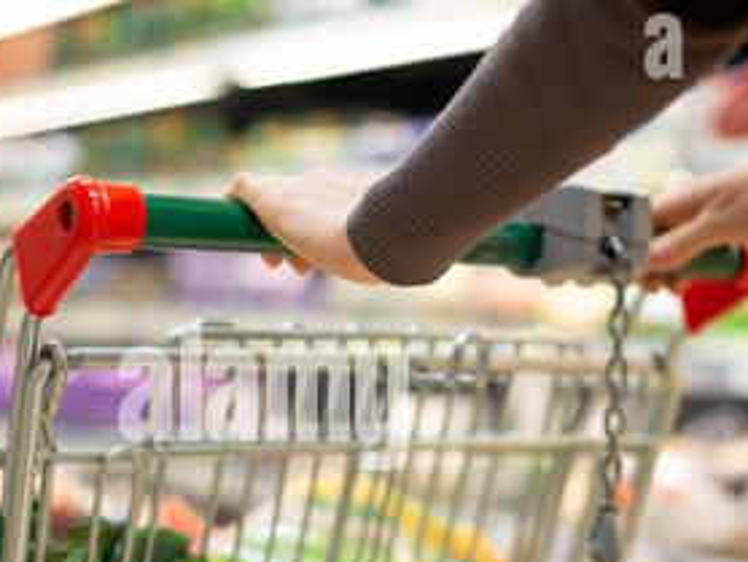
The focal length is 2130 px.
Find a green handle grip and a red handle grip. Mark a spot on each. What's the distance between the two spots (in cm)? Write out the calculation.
Green handle grip: at (235, 227), depth ≈ 137.6 cm
Red handle grip: at (73, 237), depth ≈ 132.0 cm
Offset in the image plane ≈ 10.0 cm
Depth offset = 137.6 − 132.0 = 5.6 cm
Straight-line distance = √(offset in the image plane² + depth offset²) = √(10.0² + 5.6²) = 11.5 cm
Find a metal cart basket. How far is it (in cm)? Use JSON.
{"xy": [189, 560], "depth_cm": 149.9}
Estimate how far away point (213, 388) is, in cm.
143.2
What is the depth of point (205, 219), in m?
1.361
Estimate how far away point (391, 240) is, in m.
1.293
